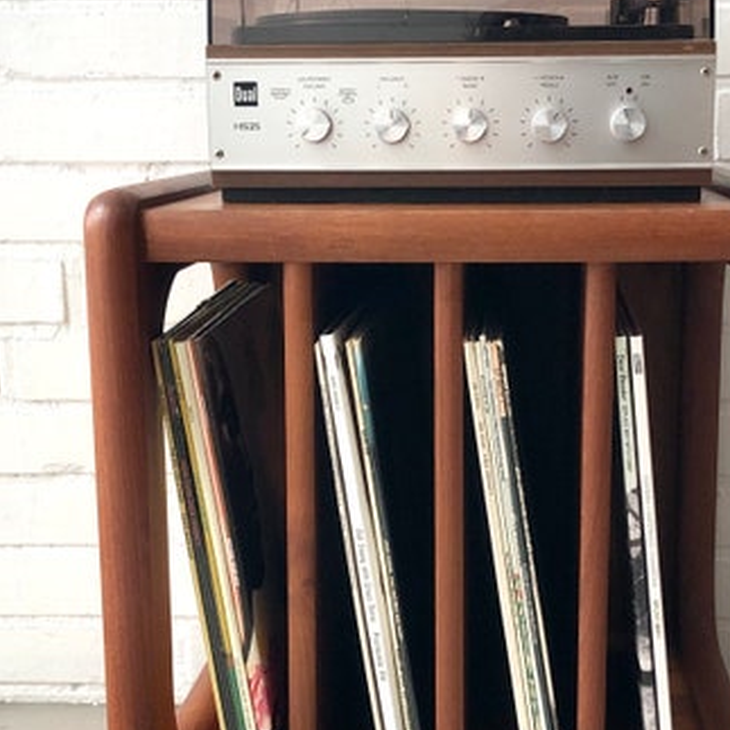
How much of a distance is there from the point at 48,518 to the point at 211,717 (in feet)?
1.24

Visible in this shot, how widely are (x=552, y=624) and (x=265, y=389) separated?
1.11ft

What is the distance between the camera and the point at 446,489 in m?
1.04

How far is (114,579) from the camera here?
1.05 meters

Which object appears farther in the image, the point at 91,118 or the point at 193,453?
the point at 91,118

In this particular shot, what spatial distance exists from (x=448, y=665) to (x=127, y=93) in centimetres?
70

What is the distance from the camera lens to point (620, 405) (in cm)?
102

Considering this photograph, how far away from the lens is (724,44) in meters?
1.46

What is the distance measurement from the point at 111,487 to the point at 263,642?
16 centimetres

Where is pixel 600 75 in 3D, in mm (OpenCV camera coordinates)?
(155, -191, 1038)

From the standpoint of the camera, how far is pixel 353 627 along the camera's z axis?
1281 mm

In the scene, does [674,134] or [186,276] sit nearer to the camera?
[674,134]

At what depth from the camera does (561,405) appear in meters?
1.41

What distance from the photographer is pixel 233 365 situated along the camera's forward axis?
113 centimetres

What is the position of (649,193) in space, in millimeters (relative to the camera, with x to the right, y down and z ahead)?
(193, -116, 1060)

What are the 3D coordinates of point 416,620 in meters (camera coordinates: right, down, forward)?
(0.04, 0.21, 1.28)

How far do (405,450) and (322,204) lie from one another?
30cm

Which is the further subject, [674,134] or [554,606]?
[554,606]

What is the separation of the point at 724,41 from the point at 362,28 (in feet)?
1.72

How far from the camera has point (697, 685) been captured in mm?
1341

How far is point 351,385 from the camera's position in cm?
104
